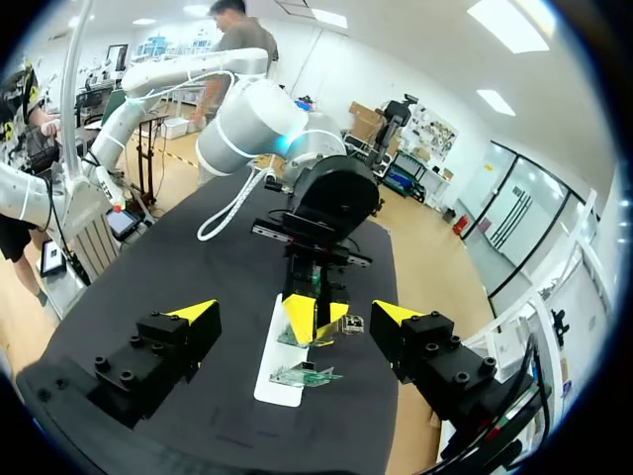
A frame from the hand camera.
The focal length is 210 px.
**Question:** Which sits further from the lens, pixel column 401, row 258 or the stand at column 278, row 380?
**Answer:** pixel column 401, row 258

**Question:** I'd like to know which is nearer the camera: pixel column 460, row 291 or pixel column 400, row 334.
**Answer:** pixel column 400, row 334

**Question:** distance the stand at column 278, row 380 and pixel column 467, row 201
Don't use digits.
**Answer:** eighteen feet

